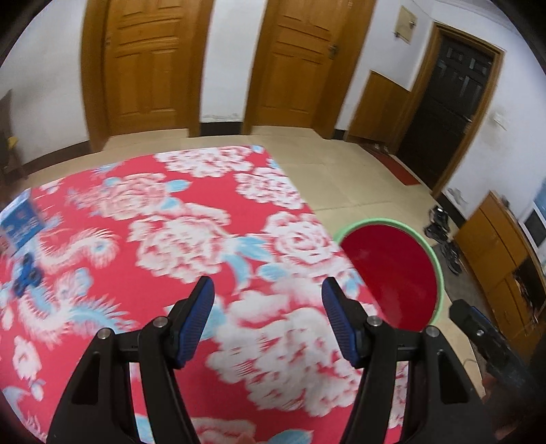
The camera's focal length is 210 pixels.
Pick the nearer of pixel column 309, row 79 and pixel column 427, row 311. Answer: Pixel column 427, row 311 is nearer the lens.
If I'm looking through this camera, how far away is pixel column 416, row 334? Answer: Approximately 6.5 centimeters.
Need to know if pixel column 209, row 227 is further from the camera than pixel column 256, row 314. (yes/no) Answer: Yes
